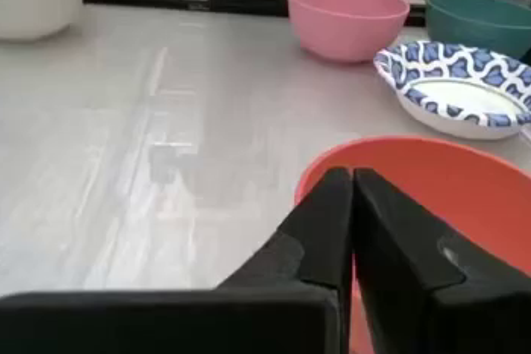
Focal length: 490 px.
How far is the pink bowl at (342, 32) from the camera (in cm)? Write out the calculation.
Actual size ≈ 13.2 cm
Edge pixels: (292, 22), (404, 22)
Size in pixels = 404 - 292 = 112 px
Distance from the camera = focal length × actual size / size in pixels = 490 × 13.2 / 112 = 57.8 cm
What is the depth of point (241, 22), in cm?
67.8
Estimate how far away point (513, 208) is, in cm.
29.1
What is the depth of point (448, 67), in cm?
57.3
